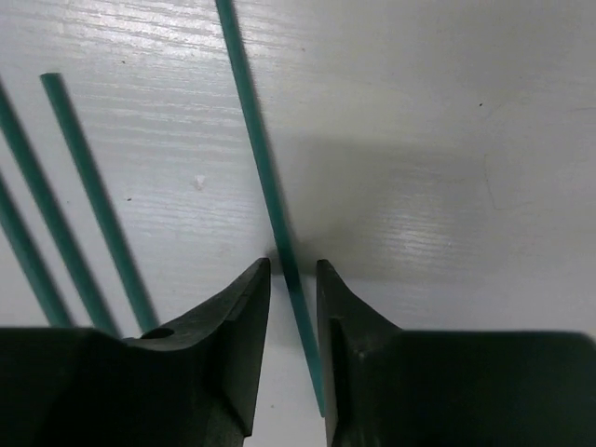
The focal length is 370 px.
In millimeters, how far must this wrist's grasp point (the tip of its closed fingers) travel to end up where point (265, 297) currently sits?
17

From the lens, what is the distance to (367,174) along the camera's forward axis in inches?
5.17

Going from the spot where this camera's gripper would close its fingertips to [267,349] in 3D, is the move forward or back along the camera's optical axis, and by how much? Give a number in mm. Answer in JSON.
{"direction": "forward", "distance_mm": 21}

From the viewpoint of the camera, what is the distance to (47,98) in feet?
0.412

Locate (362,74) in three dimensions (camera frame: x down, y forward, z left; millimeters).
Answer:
(-47, 117, -18)

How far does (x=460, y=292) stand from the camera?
0.494 ft

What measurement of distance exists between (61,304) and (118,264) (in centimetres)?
3.9

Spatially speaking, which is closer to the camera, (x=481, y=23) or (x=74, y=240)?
(x=481, y=23)

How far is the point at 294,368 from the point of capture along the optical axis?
174 millimetres

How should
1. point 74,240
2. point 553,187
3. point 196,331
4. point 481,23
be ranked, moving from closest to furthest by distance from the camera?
1. point 196,331
2. point 481,23
3. point 553,187
4. point 74,240

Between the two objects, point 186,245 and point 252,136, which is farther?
point 186,245

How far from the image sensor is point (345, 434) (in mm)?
71

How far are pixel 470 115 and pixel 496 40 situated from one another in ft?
0.074

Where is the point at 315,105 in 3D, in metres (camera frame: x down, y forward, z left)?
(-0.038, 0.122, -0.003)

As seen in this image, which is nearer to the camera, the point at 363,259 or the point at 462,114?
the point at 462,114

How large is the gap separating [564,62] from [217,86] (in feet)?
0.362

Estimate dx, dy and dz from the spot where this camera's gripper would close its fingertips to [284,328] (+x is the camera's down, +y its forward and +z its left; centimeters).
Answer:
(2.9, 1.5, 0.4)

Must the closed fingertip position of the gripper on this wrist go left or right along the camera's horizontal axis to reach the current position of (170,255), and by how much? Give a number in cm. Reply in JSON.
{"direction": "left", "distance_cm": 5.0}

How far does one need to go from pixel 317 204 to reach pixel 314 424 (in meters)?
0.125

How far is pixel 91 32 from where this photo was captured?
116 mm

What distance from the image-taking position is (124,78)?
12.2 cm

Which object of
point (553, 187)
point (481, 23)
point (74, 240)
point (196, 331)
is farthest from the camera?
point (74, 240)

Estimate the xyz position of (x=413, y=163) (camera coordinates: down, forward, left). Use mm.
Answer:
(-20, 129, -38)

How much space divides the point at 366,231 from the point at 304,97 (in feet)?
0.179

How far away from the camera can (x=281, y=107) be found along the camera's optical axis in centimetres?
12.3

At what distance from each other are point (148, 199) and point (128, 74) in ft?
0.147

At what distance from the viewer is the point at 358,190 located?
0.134 meters
